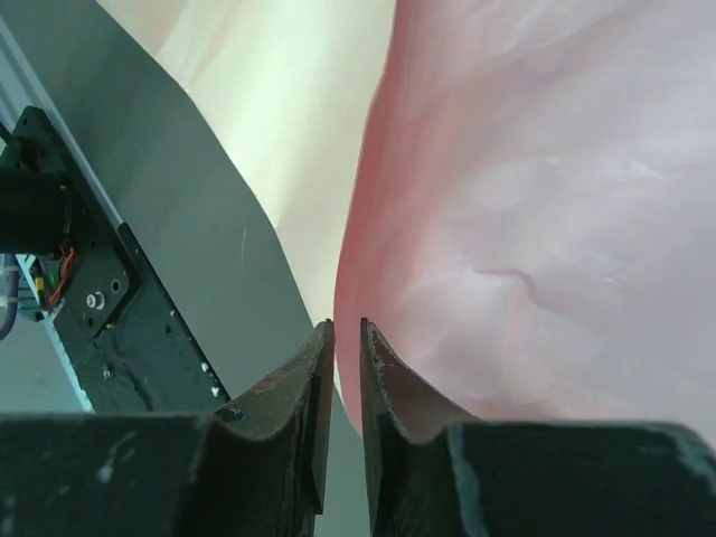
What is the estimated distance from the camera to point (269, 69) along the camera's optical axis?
0.828 feet

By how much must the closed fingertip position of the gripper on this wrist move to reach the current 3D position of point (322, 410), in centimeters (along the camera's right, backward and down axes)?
(-0.4, 4.8, 1.2)

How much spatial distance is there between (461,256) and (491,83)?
0.255 feet

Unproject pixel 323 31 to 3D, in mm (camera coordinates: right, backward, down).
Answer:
(-18, -235, -130)

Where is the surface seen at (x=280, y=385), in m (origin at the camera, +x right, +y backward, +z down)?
(-0.016, -0.091, 0.024)

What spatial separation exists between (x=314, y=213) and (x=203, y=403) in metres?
0.144

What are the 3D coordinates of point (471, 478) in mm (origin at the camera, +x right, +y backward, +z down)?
(8, -31, 15)

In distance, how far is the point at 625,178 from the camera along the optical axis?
16.9cm

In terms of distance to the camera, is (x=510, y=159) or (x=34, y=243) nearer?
(x=510, y=159)

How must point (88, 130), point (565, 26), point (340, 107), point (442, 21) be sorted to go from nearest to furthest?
point (565, 26) → point (442, 21) → point (340, 107) → point (88, 130)

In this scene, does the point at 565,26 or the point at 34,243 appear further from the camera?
the point at 34,243

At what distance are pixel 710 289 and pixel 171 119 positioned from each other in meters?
0.307

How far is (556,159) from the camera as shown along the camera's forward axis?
0.180m

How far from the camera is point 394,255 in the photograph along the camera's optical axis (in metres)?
0.217

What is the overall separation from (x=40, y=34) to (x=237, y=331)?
12.83 inches

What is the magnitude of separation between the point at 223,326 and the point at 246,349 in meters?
0.023

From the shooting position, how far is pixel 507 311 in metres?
0.190

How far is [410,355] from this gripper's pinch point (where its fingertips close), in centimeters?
7.2

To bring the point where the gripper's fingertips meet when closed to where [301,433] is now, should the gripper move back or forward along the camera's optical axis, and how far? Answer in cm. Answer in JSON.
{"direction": "back", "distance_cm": 8.2}

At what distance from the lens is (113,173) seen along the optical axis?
323 millimetres

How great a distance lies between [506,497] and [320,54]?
0.247m

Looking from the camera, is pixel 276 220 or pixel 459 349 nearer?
pixel 459 349

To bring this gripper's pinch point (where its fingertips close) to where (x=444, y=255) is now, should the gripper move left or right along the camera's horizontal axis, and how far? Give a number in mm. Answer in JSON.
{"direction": "right", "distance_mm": 44}

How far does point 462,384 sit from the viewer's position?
0.200 meters

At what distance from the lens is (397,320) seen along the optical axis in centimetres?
21.6

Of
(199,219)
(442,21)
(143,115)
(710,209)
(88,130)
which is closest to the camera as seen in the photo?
(710,209)

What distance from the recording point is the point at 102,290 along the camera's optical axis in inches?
12.44
